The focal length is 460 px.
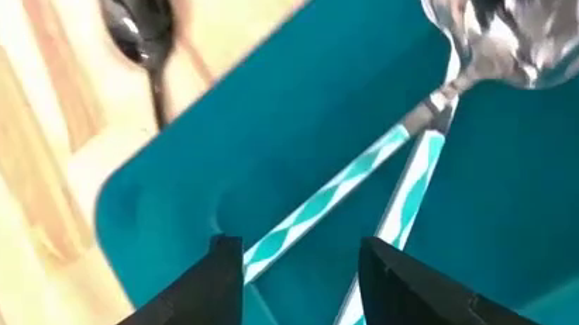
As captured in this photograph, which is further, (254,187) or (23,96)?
(23,96)

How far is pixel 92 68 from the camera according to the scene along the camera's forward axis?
239 mm

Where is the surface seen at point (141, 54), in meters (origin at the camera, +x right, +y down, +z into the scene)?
(-0.070, -0.051, 0.214)

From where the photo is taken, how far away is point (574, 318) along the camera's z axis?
16.1 cm

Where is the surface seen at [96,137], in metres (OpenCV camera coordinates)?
(-0.101, -0.013, 0.236)

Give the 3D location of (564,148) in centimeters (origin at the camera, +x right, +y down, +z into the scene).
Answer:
(9.7, -0.5, 16.6)

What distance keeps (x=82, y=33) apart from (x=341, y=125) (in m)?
0.151

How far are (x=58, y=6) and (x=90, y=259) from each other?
13.9 centimetres

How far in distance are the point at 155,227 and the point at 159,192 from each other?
13mm

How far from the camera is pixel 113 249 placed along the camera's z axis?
152 millimetres

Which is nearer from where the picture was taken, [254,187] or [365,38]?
[365,38]

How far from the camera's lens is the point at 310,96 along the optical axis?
0.177 metres

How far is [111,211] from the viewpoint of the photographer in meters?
0.154

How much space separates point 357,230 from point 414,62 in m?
0.070

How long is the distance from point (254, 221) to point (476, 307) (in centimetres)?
14.0

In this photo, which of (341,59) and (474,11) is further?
(341,59)

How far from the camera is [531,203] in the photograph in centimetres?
16.8

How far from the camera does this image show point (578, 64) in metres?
0.118

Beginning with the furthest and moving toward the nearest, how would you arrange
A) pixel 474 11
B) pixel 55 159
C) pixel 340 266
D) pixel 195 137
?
1. pixel 55 159
2. pixel 340 266
3. pixel 195 137
4. pixel 474 11

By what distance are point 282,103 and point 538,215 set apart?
0.331 ft

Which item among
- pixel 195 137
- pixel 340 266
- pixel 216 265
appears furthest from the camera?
pixel 340 266

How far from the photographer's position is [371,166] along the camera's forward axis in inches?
6.08

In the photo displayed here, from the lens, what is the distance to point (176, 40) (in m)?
0.221
